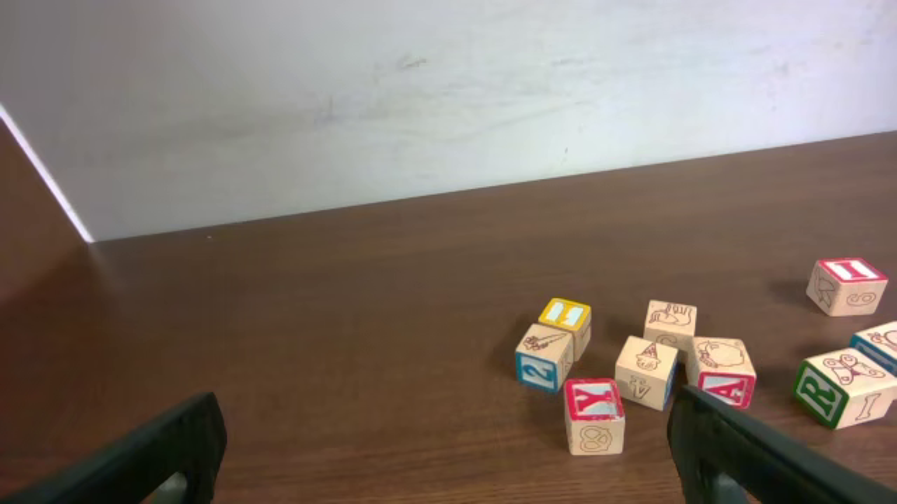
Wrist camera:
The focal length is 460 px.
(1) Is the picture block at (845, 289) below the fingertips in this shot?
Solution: No
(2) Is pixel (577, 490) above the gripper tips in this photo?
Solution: No
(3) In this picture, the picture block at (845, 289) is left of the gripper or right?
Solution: Right
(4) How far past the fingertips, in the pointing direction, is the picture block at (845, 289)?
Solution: 0.201 metres
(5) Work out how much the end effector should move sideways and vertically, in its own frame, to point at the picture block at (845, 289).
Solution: Right: 0.276 metres, then down: 0.088 metres
